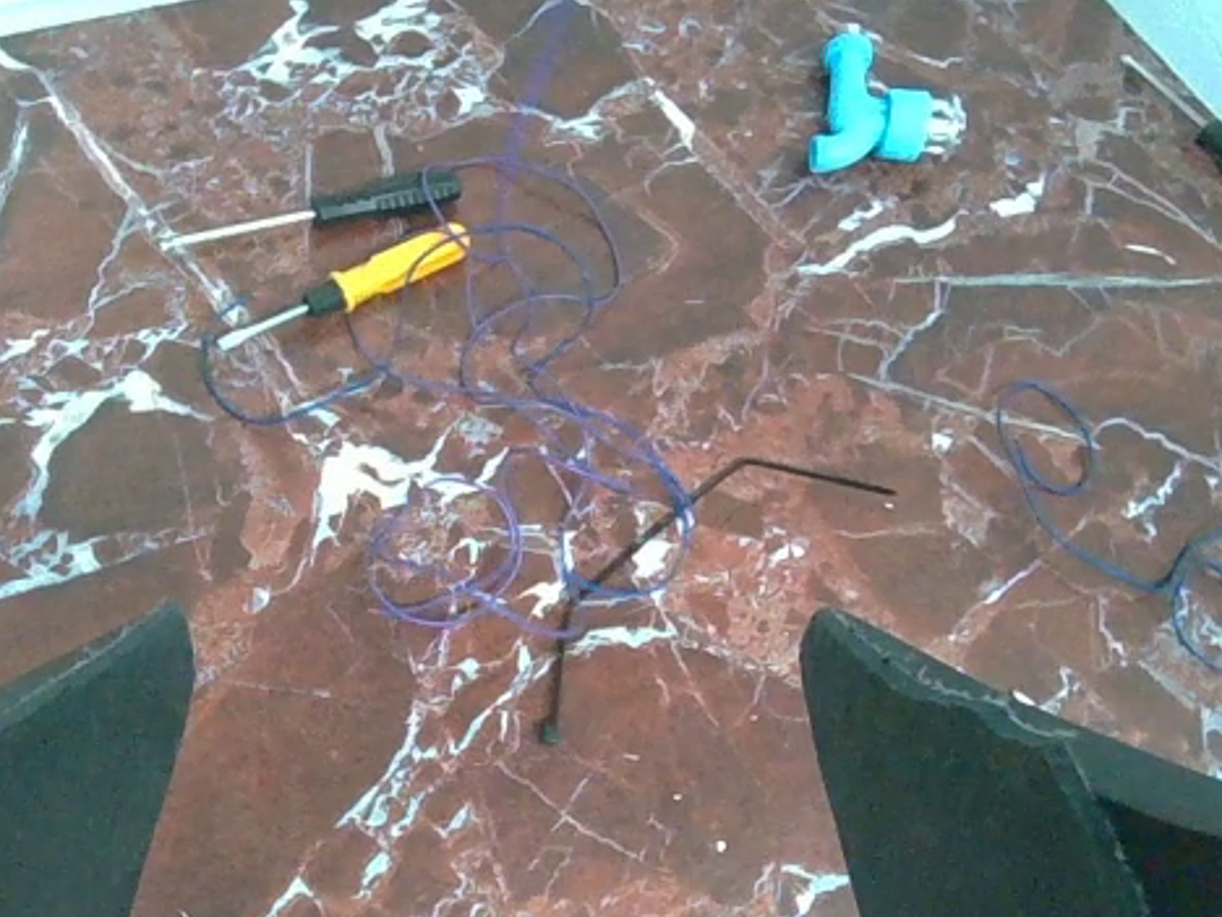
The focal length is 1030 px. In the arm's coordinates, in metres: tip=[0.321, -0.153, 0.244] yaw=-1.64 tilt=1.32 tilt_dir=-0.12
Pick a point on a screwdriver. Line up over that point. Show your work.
Screwdriver: pixel (424, 254)
Where the gripper would land: (352, 833)
Gap right in the image ≈ 0.016 m
Gap up in the image ≈ 0.254 m
Image right, in the arm's axes = (cos(yaw), sin(yaw)) = (cos(-1.64), sin(-1.64)) = (-0.069, -0.998)
Image up, in the arm's axes = (-sin(yaw), cos(yaw)) = (0.998, -0.069)
Move = gap right · image right + gap up · image up = 0.016 · (-0.069, -0.998) + 0.254 · (0.998, -0.069) = (0.252, -0.033) m
Target = tip + move = (0.321, -0.153) + (0.252, -0.033) = (0.573, -0.186) m
Length of the move = √(0.252² + (-0.033)²) = 0.254 m
Lined up to begin with (within 0.02 m)? 0.254 ≥ 0.02, so no
